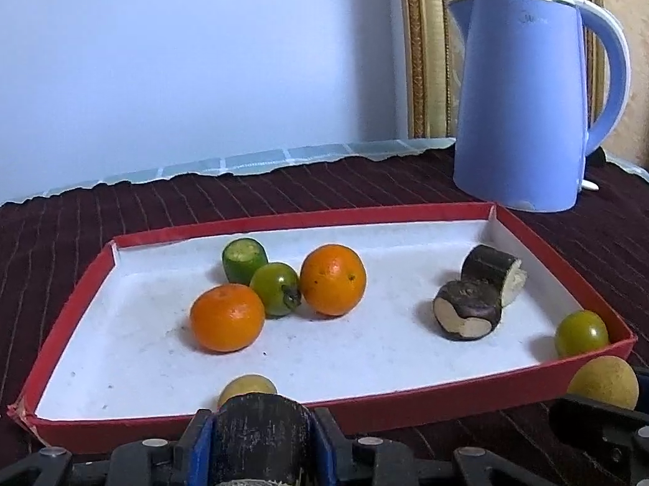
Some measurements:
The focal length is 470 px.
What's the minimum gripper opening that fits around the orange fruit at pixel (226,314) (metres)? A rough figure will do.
0.04 m

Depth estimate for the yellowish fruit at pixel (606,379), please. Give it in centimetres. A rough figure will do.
13 cm

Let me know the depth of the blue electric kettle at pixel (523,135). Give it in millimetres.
386 mm

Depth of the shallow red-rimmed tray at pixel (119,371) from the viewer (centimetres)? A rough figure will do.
27 cm

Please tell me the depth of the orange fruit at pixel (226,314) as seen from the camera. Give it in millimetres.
263 mm

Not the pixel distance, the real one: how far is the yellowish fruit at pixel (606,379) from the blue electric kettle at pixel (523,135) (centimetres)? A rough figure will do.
35 cm

